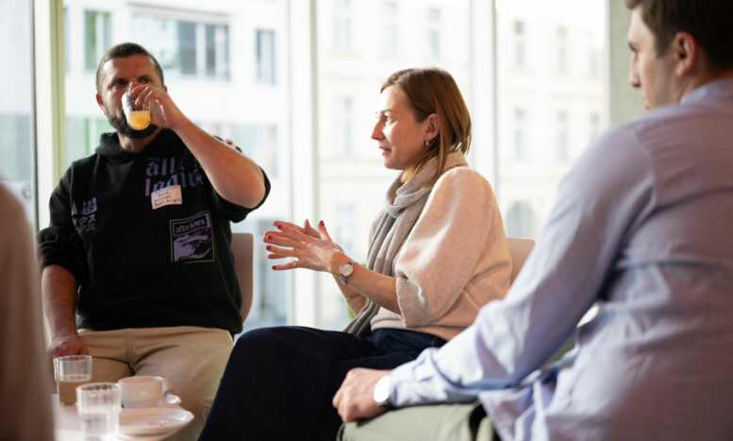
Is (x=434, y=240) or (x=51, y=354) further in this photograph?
(x=51, y=354)

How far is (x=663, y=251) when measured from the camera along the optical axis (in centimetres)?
104

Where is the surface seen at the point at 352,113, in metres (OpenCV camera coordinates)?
(-0.09, -0.67, 4.51)

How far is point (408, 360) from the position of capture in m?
1.82

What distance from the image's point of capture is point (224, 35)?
422 centimetres

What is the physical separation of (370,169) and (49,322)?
268 centimetres

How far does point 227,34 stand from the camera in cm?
423

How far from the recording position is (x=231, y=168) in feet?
7.59

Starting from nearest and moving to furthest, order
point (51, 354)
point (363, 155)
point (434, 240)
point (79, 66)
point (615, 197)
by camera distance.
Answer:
point (615, 197) < point (434, 240) < point (51, 354) < point (79, 66) < point (363, 155)

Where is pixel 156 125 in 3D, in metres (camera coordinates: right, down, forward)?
(-0.71, -0.32, 2.43)

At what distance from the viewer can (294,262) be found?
6.64 feet

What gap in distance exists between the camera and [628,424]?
41.0 inches

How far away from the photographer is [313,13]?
413 centimetres

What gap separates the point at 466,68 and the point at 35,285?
4.42 m

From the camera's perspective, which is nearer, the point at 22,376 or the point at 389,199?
the point at 22,376

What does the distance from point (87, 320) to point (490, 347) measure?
174cm

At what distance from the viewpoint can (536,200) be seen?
5.20 metres

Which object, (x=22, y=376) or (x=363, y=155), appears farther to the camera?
(x=363, y=155)

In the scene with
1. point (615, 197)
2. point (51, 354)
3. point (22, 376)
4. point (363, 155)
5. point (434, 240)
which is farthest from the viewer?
point (363, 155)

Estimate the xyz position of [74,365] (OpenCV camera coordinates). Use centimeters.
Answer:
(-71, 36, 176)

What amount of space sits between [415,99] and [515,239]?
546mm

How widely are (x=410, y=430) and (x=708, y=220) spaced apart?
2.08 ft

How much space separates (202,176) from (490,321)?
1.53m
